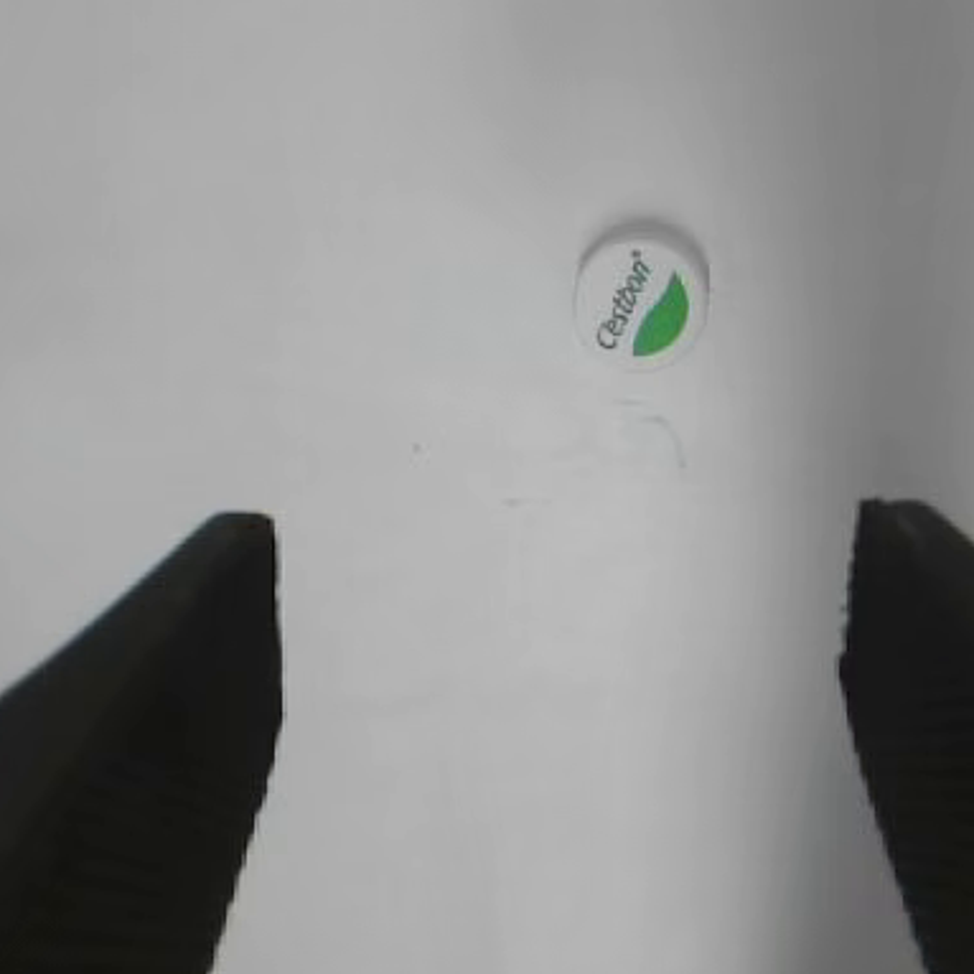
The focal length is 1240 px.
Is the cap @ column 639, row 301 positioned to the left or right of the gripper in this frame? right
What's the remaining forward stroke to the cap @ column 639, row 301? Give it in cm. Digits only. 16.1
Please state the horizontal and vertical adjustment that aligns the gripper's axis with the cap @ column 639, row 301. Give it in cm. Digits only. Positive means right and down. 2.0, 3.6
